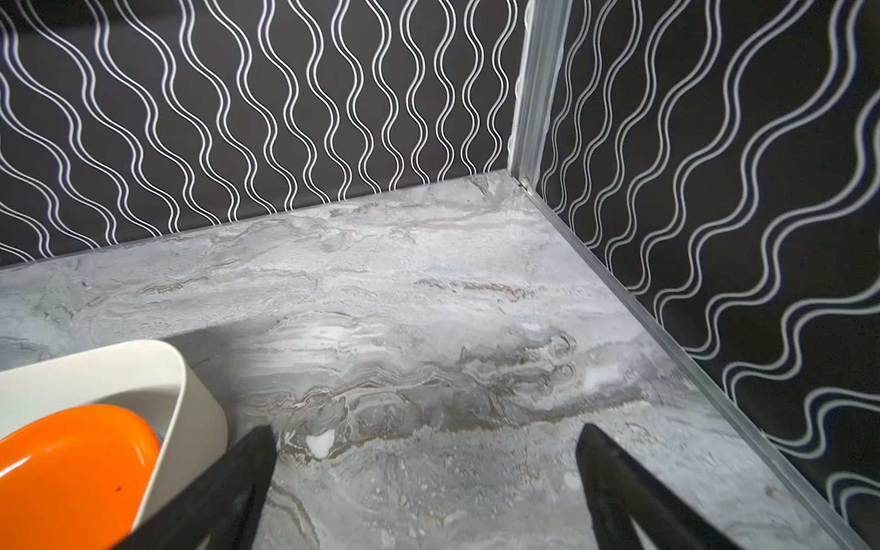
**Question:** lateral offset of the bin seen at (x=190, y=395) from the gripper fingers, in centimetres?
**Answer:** 14.3 to the left

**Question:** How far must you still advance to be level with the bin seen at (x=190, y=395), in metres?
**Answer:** 0.076

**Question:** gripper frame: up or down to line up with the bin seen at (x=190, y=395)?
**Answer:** down

